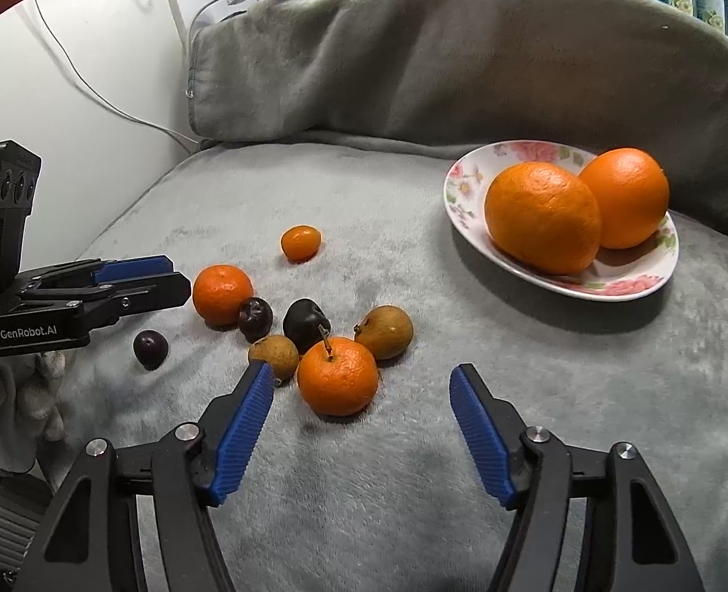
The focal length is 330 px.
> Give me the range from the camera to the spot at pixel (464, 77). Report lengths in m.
0.235m
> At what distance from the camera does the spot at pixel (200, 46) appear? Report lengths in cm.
32.3cm
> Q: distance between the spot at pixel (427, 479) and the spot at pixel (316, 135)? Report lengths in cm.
37.4cm
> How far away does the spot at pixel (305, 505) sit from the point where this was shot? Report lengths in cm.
12.3cm
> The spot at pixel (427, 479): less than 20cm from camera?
Yes
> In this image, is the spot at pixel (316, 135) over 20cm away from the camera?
Yes
